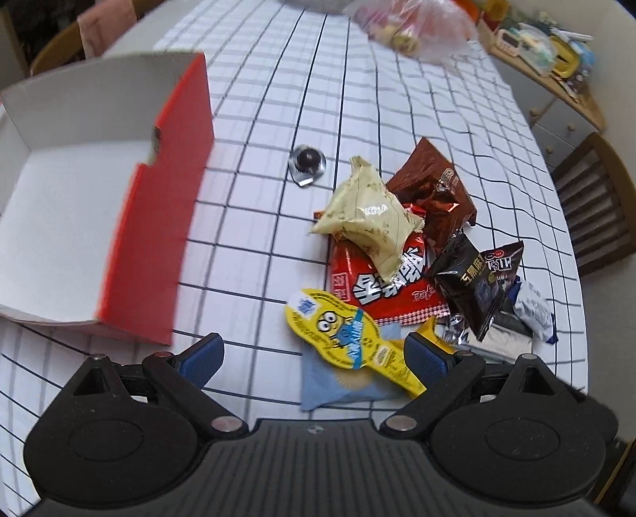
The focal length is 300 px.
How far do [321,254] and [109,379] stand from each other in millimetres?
197

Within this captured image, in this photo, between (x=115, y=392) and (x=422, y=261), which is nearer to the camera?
(x=115, y=392)

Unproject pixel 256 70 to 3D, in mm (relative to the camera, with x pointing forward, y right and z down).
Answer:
(328, -77, -258)

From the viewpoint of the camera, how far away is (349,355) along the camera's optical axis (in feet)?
0.621

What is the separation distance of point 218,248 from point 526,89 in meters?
0.895

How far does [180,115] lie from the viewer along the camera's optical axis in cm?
16.8

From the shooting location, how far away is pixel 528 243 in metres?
0.295

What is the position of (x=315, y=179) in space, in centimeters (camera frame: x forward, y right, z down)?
(27.4, 0.1, -8.1)

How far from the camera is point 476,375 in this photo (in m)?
0.077

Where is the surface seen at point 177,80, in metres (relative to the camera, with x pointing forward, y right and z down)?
(0.196, -0.116, -0.157)

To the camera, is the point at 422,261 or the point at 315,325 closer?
the point at 315,325

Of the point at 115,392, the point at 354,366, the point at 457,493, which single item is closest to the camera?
the point at 457,493

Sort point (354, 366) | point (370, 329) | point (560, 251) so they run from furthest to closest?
point (560, 251), point (370, 329), point (354, 366)

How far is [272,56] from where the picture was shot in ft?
1.137

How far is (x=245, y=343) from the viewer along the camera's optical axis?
0.212m

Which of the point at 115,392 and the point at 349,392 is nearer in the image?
the point at 115,392

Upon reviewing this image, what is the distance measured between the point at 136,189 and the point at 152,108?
156mm

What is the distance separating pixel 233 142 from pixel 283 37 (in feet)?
0.867

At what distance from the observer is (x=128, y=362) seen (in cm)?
18.8

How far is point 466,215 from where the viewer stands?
24.4 centimetres

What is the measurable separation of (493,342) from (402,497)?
9.34 inches

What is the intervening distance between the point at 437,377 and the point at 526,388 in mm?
36

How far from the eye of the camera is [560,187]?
793 millimetres
